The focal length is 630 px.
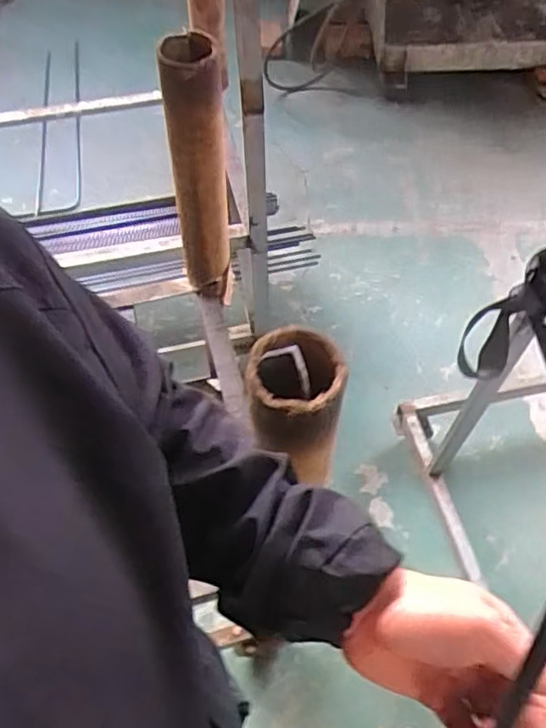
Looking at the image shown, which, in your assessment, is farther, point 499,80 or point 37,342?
point 499,80

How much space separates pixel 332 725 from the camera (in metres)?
1.312

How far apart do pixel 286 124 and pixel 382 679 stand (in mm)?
2487

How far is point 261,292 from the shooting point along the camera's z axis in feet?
4.914

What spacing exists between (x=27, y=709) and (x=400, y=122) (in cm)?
262.1

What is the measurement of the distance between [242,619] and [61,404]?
0.242 metres

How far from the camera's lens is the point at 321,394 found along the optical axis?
0.523 m

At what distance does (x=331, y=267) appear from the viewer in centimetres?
206.3

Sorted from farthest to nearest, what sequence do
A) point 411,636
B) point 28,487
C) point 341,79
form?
point 341,79 → point 411,636 → point 28,487

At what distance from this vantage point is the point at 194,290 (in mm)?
1244

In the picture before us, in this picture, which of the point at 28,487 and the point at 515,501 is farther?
the point at 515,501

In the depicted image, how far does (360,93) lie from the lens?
268.5cm

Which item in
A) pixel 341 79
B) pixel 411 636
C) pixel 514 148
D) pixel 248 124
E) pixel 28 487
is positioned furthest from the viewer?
pixel 341 79

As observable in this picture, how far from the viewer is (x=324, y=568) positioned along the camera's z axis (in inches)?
15.80

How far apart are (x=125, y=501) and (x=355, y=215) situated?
2180mm

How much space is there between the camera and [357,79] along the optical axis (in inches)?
105.04

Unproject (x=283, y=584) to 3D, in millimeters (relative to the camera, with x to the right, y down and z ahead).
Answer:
(7, 142, 408)

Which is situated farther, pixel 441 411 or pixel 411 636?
pixel 441 411

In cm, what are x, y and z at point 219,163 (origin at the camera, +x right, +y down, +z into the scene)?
(-8.5, -31.6, 98.4)

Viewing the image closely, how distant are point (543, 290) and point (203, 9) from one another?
1.188 metres

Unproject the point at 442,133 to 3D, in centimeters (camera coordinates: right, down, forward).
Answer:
(67.5, -91.4, 245.9)

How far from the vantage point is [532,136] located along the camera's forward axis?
2.481 meters

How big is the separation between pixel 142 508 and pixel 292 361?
25.1 cm
